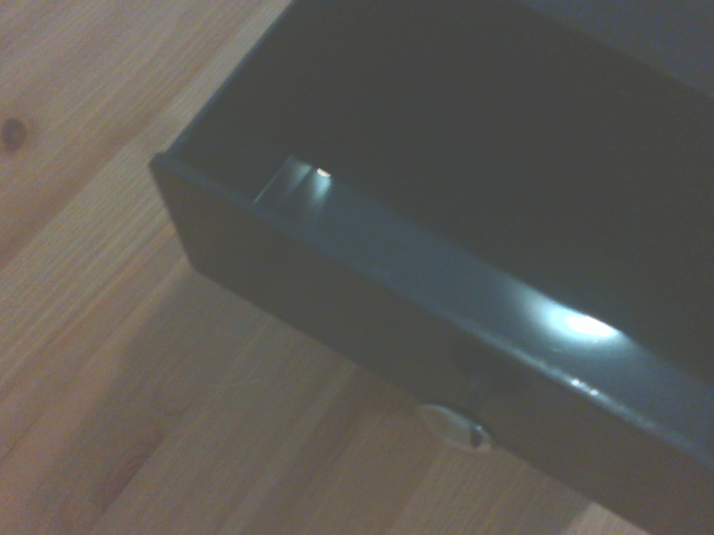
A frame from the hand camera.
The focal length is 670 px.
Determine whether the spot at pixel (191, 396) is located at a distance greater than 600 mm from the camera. No.
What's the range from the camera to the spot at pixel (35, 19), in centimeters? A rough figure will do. Approx. 35 cm.
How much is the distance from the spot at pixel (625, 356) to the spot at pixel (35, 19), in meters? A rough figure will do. Approx. 0.33 m.
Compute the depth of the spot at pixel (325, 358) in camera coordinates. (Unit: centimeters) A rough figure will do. Approx. 28 cm.
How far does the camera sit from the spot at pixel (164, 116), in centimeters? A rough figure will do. Approx. 33 cm.
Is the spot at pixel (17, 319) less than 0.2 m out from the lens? No.
